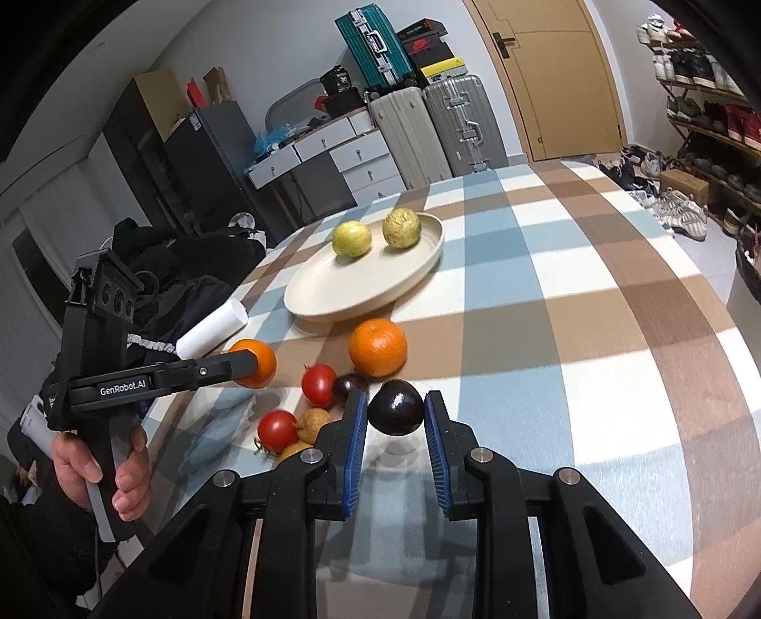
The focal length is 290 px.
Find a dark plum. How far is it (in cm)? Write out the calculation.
Pixel: (395, 412)
Opposite edges: (382, 432), (413, 387)
Size in the image = √((413 - 382)² + (432 - 387)²) = 55 px
True size ≈ 2.4 cm
Depth = focal length × true size / size in the image = 290 × 2.4 / 55 = 12.7 cm
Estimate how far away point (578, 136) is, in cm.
152.5
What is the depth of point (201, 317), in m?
0.63
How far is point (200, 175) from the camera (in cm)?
162.3
